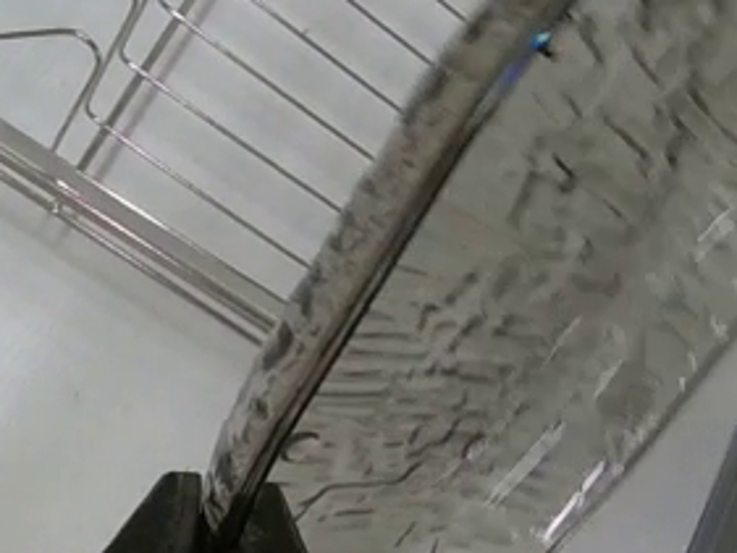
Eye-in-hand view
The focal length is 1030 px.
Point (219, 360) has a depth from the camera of 436 mm.
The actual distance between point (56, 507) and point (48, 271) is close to 96 mm.
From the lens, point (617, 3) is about 143 mm away.
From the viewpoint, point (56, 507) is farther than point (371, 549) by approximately 213 mm.
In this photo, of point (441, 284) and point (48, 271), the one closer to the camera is point (441, 284).
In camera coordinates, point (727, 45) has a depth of 160 mm.
